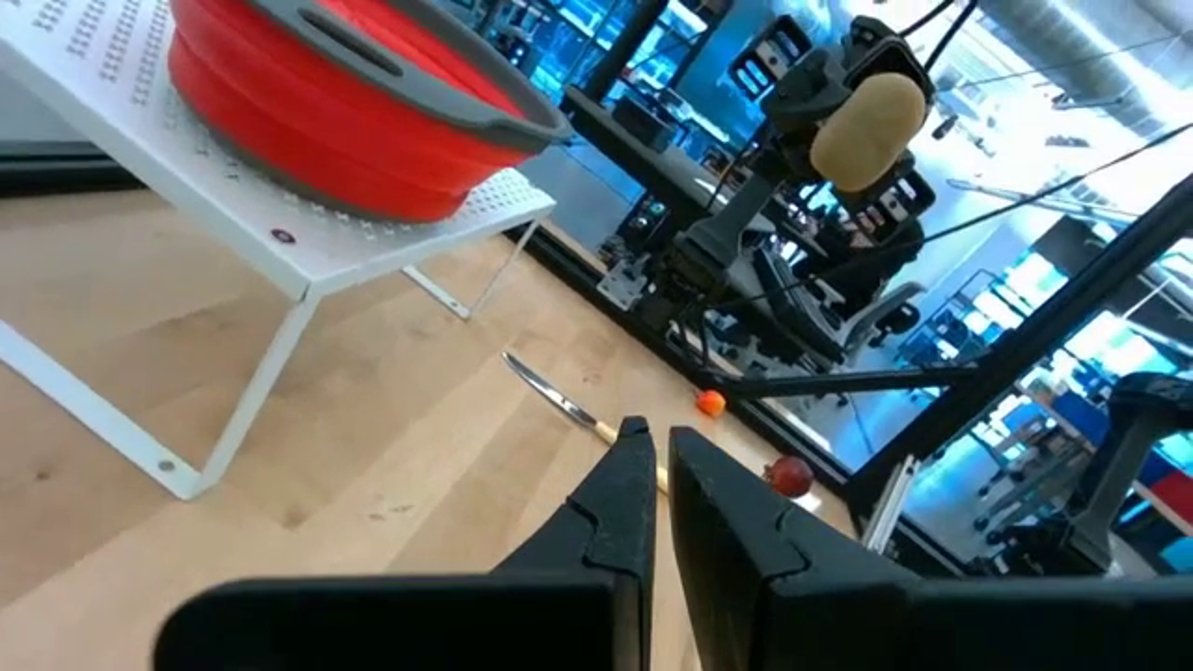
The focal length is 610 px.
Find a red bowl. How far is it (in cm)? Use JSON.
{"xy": [325, 123], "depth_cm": 22.6}
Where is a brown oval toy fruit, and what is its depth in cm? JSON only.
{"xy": [789, 476], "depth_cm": 67.9}
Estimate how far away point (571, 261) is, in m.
0.825
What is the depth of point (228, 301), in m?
0.390
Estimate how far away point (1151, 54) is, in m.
3.672
